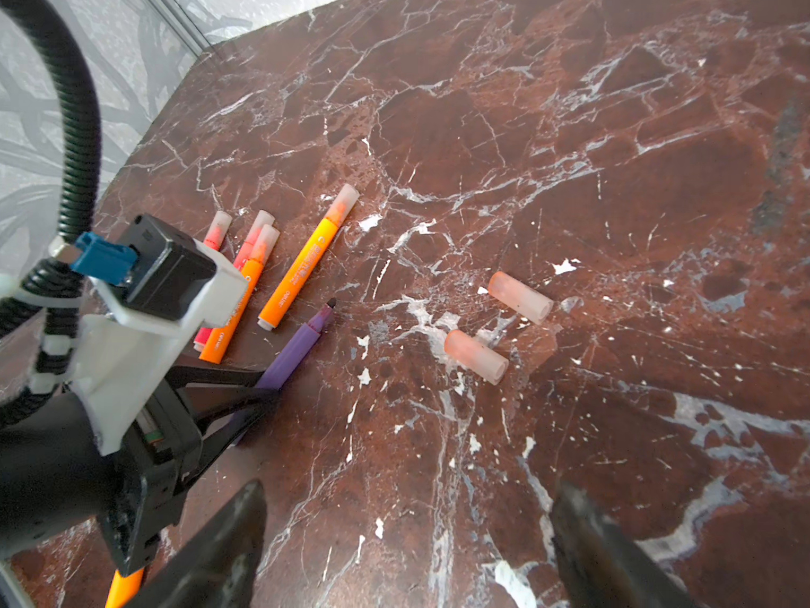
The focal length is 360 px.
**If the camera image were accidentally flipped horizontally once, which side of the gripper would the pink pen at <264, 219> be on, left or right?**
right

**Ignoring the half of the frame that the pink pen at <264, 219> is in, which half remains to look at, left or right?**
right

